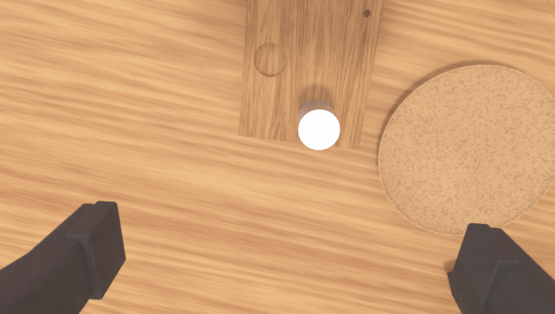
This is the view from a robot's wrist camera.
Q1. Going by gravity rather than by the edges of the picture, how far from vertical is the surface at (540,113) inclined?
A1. 70°

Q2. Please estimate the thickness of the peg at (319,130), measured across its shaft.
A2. 0.033m

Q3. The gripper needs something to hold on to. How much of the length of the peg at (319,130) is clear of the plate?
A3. 0.058m

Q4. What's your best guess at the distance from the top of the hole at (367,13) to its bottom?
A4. 0.004m

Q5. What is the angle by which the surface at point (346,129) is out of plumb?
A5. 90°

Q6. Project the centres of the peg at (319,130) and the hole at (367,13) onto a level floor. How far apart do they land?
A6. 0.101m

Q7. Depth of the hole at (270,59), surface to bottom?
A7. 0.006m

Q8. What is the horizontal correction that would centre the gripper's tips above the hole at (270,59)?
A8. 0.054m

